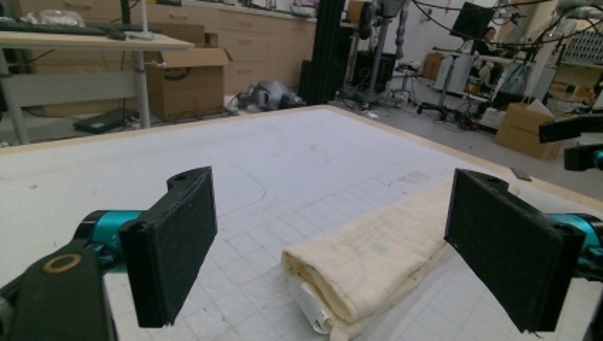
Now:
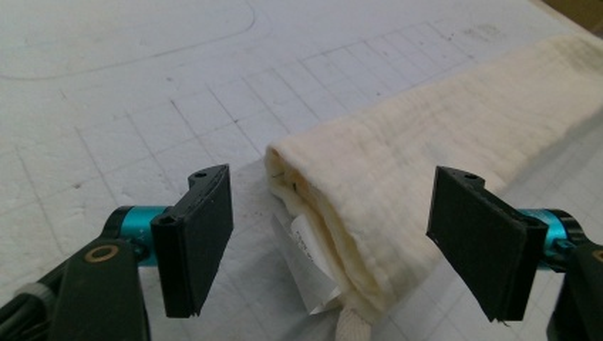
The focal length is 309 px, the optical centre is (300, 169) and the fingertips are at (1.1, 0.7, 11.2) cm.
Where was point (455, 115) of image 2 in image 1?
[391, 226]
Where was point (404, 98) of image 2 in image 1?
[357, 221]
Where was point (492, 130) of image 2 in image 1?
[415, 231]
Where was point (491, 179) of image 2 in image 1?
[415, 257]
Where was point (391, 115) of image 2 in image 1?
[350, 230]
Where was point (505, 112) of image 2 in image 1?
[423, 220]
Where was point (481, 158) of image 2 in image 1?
[409, 247]
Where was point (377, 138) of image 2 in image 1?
[342, 243]
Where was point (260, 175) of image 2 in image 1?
[280, 272]
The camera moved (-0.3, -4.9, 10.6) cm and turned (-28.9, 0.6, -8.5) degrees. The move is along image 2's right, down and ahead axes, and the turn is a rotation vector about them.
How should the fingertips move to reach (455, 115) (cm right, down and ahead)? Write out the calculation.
Match in image 1: (391, 226)
Lens distortion: small
Corrected for the turn = (391, 226) rotated by (28.9, -0.6, 8.5) degrees = (392, 80)
Shift in x = 392 - 455 = -63 px
Pixels from centre = 392 - 300 = 92 px
Depth = (focal length · move right - pixels from centre · move ahead) / shift = (309 · (-0.3) - 92 · 10.6) / (-63) = (-92.7 - 975.2) / (-63) = -1067.9 / (-63) = 17.0 cm
Right of the camera = (x - centre x) · depth / focal length = (455 - 300) · 17.0 / 309 = 8.5 cm
Down from the camera = (y - centre y) · depth / focal length = (115 - 169) · 17.0 / 309 = -3.0 cm
From the fingertips = (right, down, depth) - fingertips = (8.5, -3.0, 17.0) - (1.1, 0.7, 11.2) = (7.4, -3.7, 5.8) cm
Would the fingertips close on that exact spot? no
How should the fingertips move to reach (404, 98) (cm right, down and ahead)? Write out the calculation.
Match in image 1: (357, 221)
Lens distortion: small
Corrected for the turn = (357, 221) rotated by (28.9, -0.6, 8.5) degrees = (359, 69)
Shift in x = 359 - 404 = -45 px
Pixels from centre = 359 - 300 = 59 px
Depth = (focal length · move right - pixels from centre · move ahead) / shift = (309 · (-0.3) - 59 · 10.6) / (-45) = (-92.7 - 625.4) / (-45) = -718.1 / (-45) = 16.0 cm
Right of the camera = (x - centre x) · depth / focal length = (404 - 300) · 16.0 / 309 = 5.4 cm
Down from the camera = (y - centre y) · depth / focal length = (98 - 169) · 16.0 / 309 = -3.7 cm
From the fingertips = (right, down, depth) - fingertips = (5.4, -3.7, 16.0) - (1.1, 0.7, 11.2) = (4.3, -4.4, 4.8) cm
Would the fingertips close on that exact spot? no
